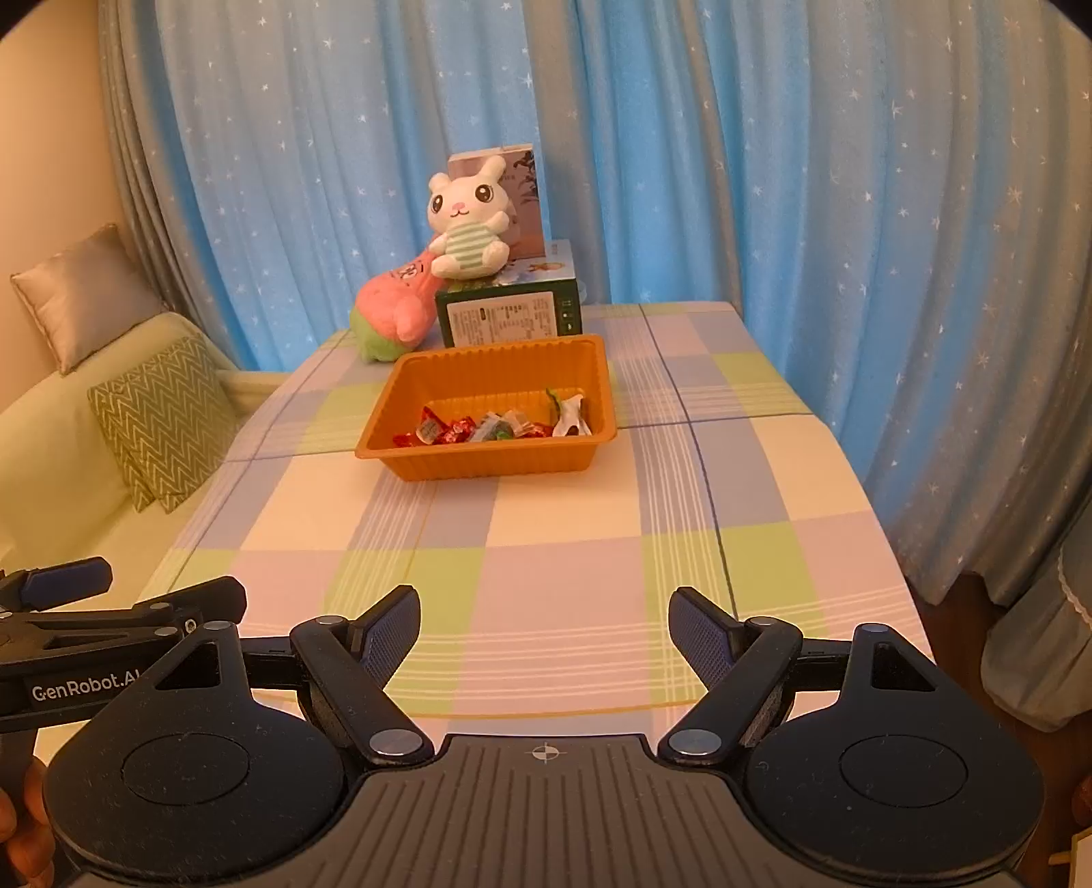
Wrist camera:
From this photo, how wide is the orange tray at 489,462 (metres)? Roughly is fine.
About 0.28 meters
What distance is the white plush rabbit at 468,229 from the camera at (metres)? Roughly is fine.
About 0.67 meters
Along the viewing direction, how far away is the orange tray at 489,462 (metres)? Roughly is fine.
About 0.53 meters
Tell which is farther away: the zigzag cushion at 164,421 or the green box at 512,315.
The zigzag cushion
